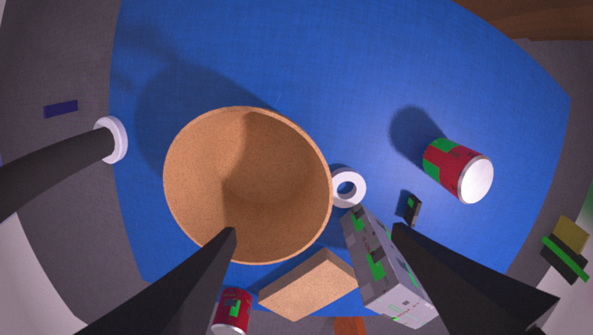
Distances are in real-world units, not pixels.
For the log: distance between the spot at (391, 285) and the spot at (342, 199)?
166 mm

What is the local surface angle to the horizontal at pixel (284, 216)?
82 degrees

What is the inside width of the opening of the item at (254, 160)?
177 mm

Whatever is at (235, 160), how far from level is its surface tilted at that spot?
0 degrees

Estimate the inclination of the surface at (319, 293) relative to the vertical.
90 degrees

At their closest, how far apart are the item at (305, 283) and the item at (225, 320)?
25 mm

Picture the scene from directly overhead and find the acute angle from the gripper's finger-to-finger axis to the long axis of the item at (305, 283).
45 degrees

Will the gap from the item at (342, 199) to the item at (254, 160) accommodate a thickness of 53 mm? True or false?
False

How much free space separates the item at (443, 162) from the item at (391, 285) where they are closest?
117 mm

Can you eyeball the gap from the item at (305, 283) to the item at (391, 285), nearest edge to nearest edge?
59 mm

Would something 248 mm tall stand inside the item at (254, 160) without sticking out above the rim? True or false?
False

